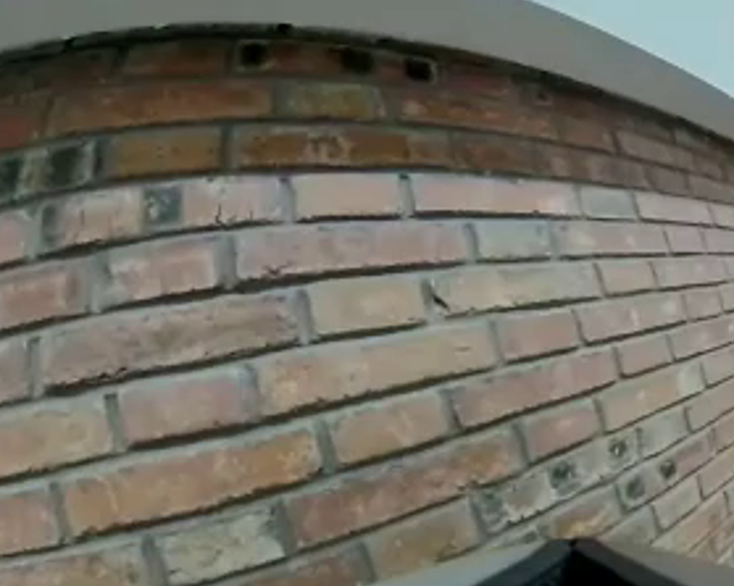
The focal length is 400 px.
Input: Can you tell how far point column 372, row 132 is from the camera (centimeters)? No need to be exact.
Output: The depth is 45 centimeters.
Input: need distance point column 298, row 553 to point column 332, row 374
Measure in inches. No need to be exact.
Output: Around 6 inches.
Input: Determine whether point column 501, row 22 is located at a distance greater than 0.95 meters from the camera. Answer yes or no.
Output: No.
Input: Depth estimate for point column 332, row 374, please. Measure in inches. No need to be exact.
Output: It's about 15 inches away.
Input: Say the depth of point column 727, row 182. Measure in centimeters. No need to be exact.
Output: 61 centimeters or so.
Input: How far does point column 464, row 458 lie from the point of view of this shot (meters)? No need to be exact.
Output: I'd say 0.37 meters.
